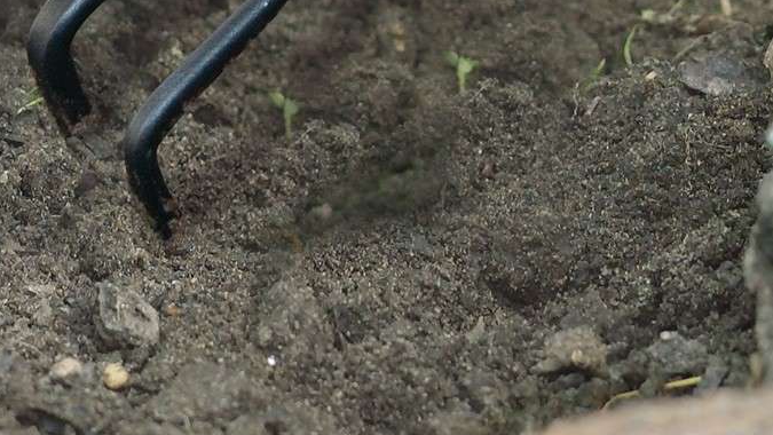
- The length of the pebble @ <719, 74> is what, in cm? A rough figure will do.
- 2 cm
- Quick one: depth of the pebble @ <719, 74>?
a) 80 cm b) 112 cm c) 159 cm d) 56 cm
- d
